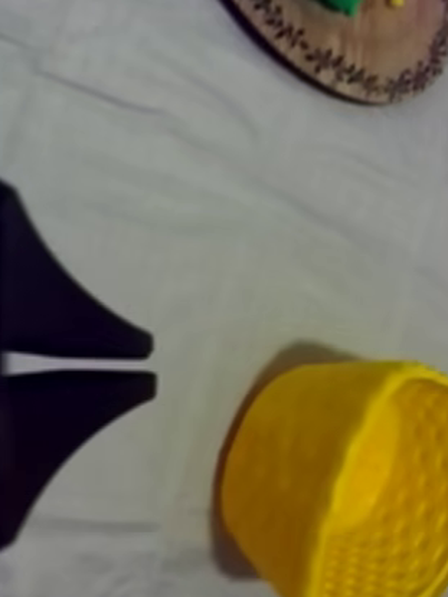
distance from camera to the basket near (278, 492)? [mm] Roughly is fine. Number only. 307
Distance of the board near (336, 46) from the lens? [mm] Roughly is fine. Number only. 370
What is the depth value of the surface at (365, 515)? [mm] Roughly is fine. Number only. 460
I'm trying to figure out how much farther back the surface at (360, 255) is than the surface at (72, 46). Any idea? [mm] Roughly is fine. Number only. 150
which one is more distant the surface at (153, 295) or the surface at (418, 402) surface at (418, 402)
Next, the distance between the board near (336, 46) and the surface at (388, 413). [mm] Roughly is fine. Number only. 301
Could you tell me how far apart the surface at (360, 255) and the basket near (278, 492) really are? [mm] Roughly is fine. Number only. 198
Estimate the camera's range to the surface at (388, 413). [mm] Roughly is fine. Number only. 458
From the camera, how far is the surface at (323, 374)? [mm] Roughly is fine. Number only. 338
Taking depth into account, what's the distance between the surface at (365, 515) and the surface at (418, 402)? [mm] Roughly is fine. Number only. 114
